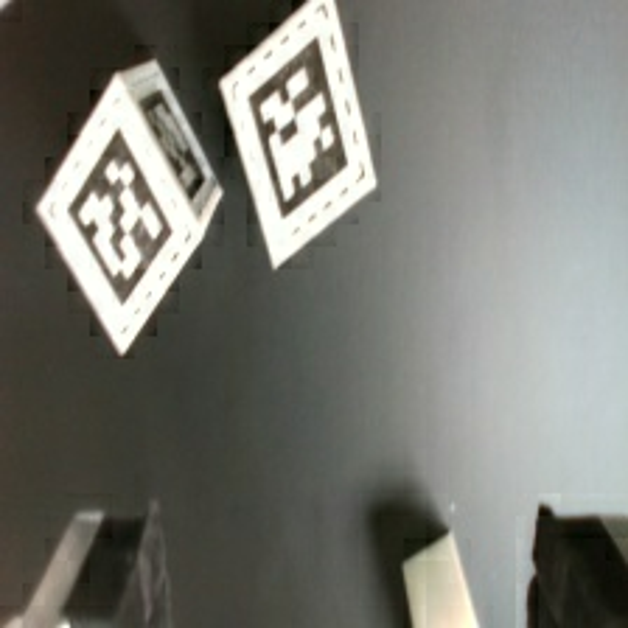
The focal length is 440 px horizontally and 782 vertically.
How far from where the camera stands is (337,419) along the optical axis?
0.164 m

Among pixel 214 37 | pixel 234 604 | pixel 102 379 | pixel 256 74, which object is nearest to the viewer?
pixel 256 74

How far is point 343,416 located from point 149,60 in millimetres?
94

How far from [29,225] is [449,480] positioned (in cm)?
15.7

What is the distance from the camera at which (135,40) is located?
0.137m

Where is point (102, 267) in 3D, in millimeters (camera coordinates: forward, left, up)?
(119, 58, 6)

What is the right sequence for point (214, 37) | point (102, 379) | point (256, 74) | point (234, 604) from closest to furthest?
point (256, 74) < point (214, 37) < point (102, 379) < point (234, 604)

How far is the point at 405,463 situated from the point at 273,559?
5.6 centimetres

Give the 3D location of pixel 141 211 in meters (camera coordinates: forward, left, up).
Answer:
(0.117, 0.047, 0.014)

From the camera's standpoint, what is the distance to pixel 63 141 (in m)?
0.142

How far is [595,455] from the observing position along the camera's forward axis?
0.169 metres

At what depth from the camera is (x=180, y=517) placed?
6.69 inches

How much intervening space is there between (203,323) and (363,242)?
5.8 cm

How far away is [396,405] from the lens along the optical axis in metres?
0.163

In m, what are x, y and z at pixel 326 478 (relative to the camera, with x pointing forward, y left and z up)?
(0.168, -0.003, -0.036)

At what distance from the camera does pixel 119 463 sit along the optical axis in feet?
0.540

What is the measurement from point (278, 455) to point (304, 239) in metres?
0.064

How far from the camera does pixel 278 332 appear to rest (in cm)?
15.6

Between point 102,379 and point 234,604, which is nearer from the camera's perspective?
point 102,379

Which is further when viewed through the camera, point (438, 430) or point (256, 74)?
point (438, 430)

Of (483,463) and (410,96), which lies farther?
(483,463)

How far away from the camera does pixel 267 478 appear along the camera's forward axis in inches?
6.60

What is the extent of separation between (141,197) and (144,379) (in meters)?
0.055
